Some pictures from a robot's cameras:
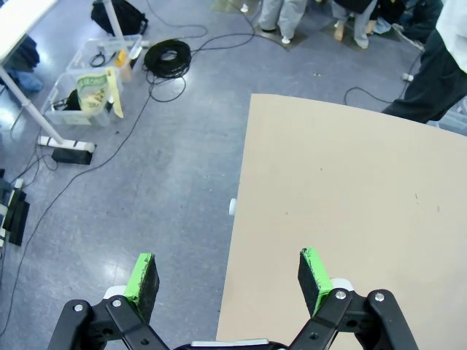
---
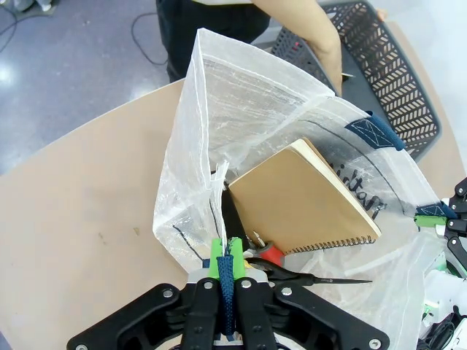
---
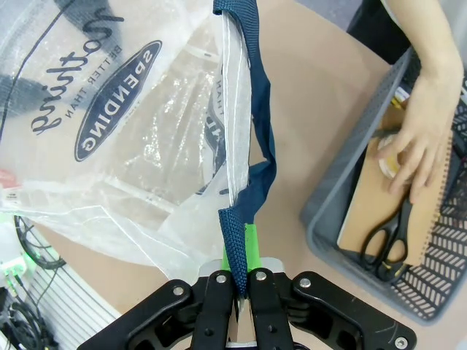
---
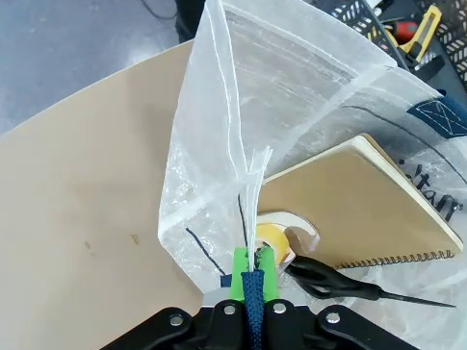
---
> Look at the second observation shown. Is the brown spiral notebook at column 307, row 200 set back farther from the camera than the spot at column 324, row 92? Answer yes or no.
Yes.
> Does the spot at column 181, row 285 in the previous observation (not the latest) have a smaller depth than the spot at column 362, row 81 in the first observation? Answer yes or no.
Yes.
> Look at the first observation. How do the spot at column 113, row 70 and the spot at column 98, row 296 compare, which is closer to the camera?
The spot at column 98, row 296.
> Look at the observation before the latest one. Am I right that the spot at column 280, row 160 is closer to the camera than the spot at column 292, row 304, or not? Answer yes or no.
No.
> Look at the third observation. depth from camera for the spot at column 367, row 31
1.3 ft.
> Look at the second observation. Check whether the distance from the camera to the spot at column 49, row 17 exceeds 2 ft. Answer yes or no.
Yes.
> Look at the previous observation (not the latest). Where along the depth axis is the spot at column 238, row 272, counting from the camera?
0.4 ft.
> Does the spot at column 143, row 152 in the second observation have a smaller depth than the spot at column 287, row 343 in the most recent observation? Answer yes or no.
No.
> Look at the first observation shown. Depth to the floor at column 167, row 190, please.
4.6 ft.
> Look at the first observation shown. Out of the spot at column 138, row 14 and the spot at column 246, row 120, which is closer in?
The spot at column 246, row 120.
